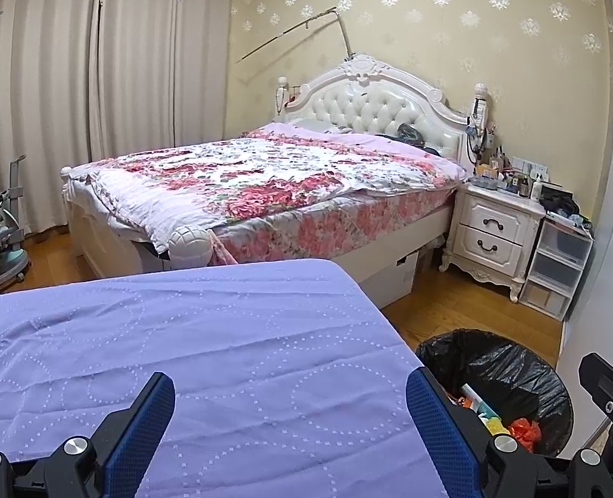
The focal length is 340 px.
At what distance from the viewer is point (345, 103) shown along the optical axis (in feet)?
8.13

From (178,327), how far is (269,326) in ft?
0.36

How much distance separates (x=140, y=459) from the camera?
0.07m

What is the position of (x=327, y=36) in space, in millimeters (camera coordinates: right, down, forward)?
(201, -1864, 2492)

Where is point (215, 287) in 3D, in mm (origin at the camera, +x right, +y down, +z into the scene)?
(-127, 53, 455)

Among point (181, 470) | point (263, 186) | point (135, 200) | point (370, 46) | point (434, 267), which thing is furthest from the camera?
point (370, 46)

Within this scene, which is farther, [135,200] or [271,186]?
[271,186]

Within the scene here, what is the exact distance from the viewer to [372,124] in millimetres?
2366

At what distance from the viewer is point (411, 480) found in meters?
0.20

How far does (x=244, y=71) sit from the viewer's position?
3191 millimetres

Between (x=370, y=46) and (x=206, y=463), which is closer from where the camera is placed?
(x=206, y=463)

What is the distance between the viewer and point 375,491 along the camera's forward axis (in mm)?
196

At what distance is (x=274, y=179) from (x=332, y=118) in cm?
180.7

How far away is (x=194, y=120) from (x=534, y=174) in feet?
9.48

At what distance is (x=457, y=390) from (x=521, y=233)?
1435 millimetres

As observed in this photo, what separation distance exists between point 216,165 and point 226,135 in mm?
2187

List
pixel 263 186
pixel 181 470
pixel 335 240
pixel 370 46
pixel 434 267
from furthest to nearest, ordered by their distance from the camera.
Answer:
pixel 370 46, pixel 434 267, pixel 335 240, pixel 263 186, pixel 181 470

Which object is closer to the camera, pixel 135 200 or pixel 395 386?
pixel 395 386

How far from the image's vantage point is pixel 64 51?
5.934 feet

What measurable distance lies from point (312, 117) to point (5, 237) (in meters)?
2.53

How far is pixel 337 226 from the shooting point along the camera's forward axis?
1040 millimetres

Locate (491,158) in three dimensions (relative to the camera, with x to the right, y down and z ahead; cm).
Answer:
(117.9, -60.7, 186.0)

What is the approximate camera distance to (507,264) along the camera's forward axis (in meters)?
1.64
